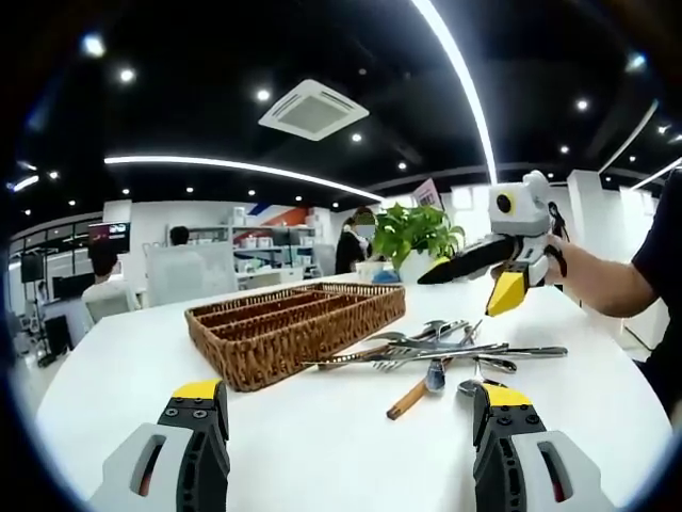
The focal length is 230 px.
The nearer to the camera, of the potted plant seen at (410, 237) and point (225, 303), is point (225, 303).
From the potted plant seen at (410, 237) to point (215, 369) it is 0.71 metres.
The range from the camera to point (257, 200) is 4.44 metres.
